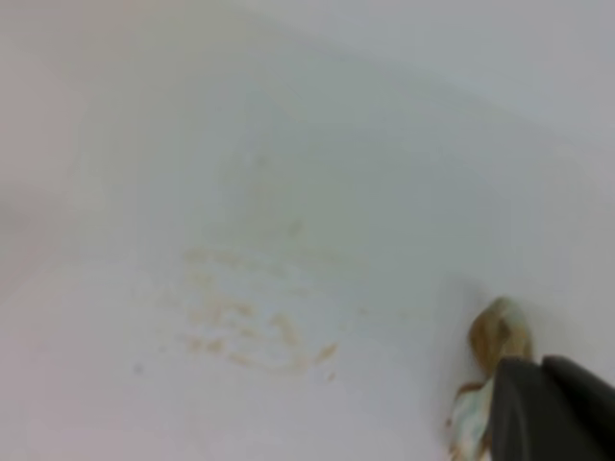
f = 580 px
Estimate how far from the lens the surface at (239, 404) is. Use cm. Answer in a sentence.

Along the camera's viewing axis, the surface at (239, 404) is 42.6 cm out.

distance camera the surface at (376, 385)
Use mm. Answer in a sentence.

Relative to the camera, the surface at (376, 385) sits at a depth of 440 mm.

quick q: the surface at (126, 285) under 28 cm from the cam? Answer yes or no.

no

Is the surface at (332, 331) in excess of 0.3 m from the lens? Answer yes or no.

yes

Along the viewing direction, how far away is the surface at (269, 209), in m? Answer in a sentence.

From the viewpoint of this photo, the surface at (269, 209) is 0.529 m away.

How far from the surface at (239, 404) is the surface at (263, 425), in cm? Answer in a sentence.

Taking depth into account, the surface at (263, 425) and the surface at (239, 404) are 2.3 cm apart.

